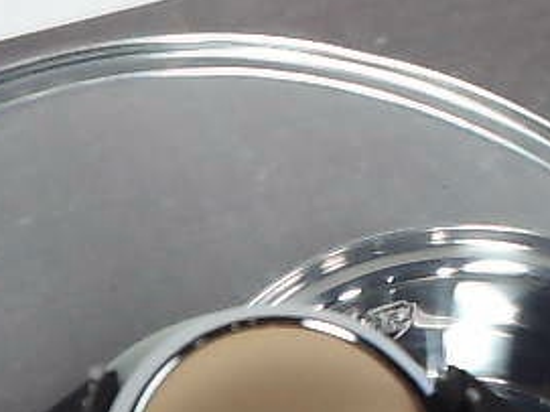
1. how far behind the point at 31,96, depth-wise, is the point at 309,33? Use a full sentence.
Along the optical axis, the point at 309,33 lies beyond the point at 31,96 by 550 mm.
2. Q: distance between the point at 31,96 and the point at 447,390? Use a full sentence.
distance from the point at 31,96 to the point at 447,390 is roughly 122 mm
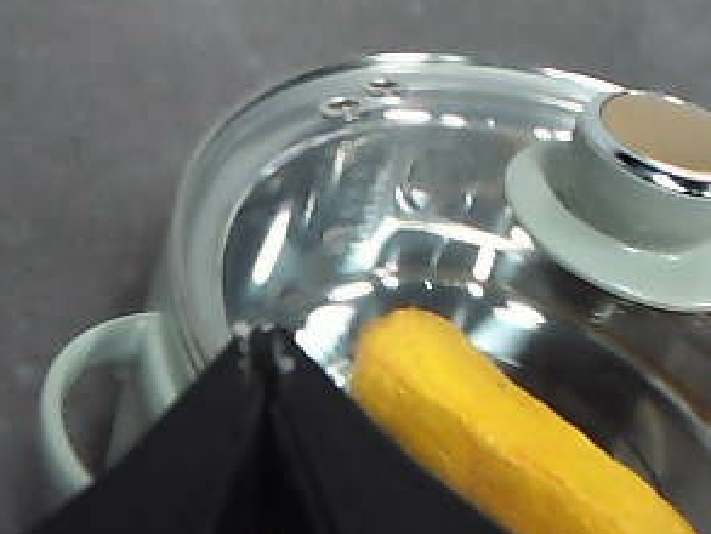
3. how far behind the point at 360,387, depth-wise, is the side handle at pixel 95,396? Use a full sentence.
Along the optical axis, the side handle at pixel 95,396 lies beyond the point at 360,387 by 59 mm.
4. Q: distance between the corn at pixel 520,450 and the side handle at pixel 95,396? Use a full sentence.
distance from the corn at pixel 520,450 to the side handle at pixel 95,396 is roughly 170 mm
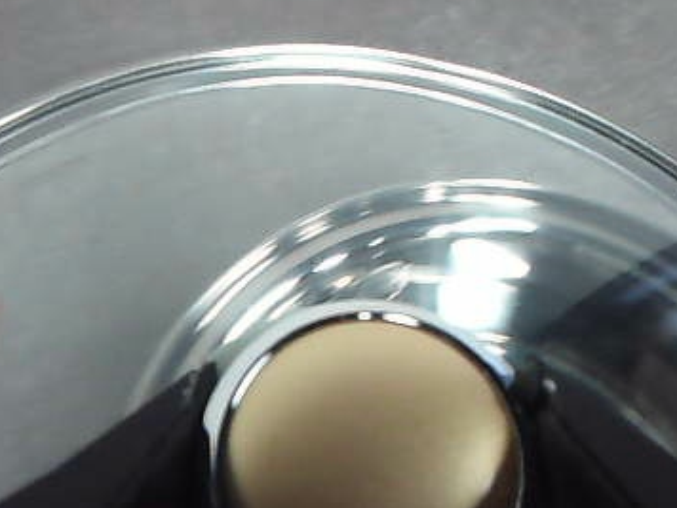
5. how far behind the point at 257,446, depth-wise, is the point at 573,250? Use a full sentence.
Along the optical axis, the point at 573,250 lies beyond the point at 257,446 by 67 mm.
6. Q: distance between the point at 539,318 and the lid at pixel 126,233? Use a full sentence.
distance from the point at 539,318 to the lid at pixel 126,233 is roughly 86 mm
